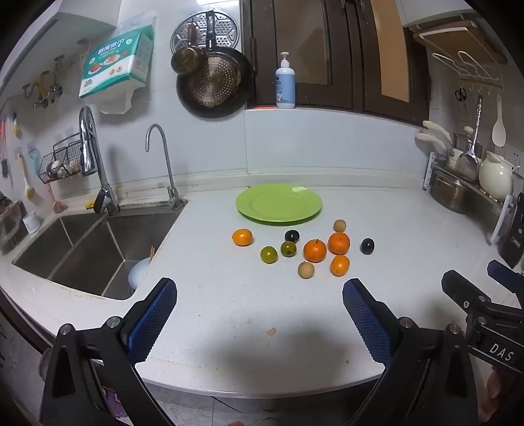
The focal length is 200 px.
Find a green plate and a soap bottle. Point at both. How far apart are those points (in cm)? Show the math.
Green plate: pixel (252, 205), depth ≈ 51.5 cm
Soap bottle: pixel (285, 84), depth ≈ 48.4 cm
Difference in the image plane ≈ 37.0 cm
Depth difference = 51.5 - 48.4 = 3.1 cm
Total distance = √(difference in the image plane² + depth difference²) = √(37.0² + 3.1²) = 37.1 cm
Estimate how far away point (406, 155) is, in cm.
57.5
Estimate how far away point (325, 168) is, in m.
0.618
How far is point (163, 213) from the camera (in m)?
0.548
